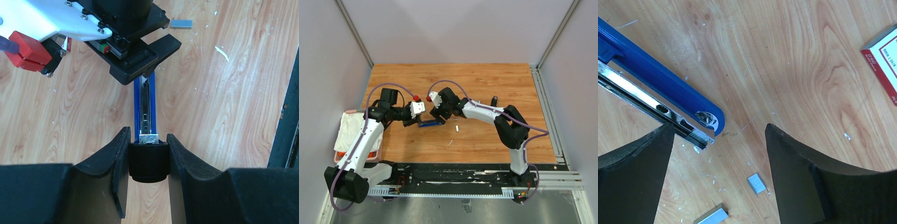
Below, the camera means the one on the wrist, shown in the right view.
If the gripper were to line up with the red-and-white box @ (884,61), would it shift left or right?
right

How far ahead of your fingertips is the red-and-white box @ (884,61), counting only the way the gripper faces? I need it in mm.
65 millimeters

